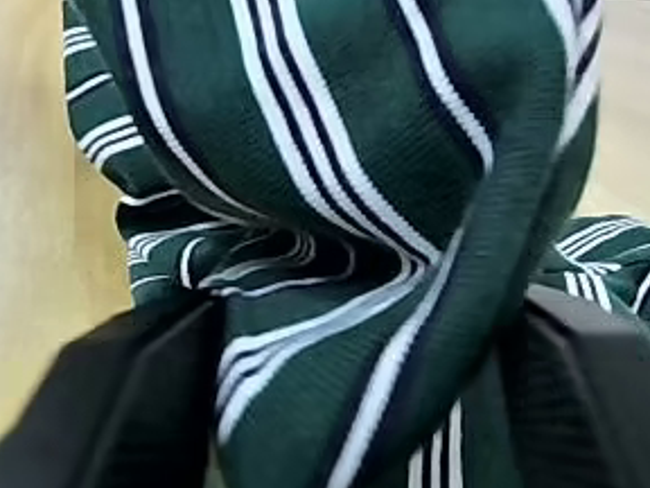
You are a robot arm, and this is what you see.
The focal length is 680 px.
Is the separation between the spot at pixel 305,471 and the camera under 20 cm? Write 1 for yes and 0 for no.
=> 1
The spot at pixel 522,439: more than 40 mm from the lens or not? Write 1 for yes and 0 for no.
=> 1
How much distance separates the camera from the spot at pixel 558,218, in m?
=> ~0.078 m
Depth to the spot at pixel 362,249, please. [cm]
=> ~8.9 cm
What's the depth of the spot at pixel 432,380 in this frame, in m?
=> ~0.074 m
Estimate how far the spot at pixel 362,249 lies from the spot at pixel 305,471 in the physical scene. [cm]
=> ~2.8 cm
